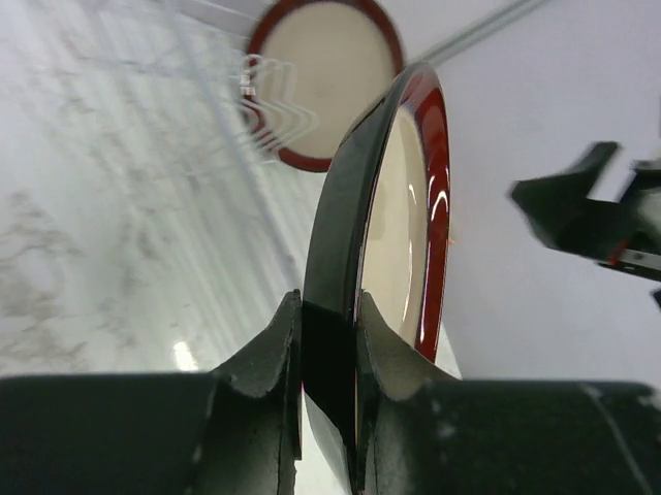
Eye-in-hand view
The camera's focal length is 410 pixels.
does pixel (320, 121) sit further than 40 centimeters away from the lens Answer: yep
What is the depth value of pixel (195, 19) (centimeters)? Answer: 49.2 centimeters
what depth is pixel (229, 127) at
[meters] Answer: 0.482 meters
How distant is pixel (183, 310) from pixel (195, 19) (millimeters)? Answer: 366 millimeters
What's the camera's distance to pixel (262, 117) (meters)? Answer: 0.500 meters
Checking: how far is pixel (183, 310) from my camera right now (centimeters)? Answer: 35.5 centimeters
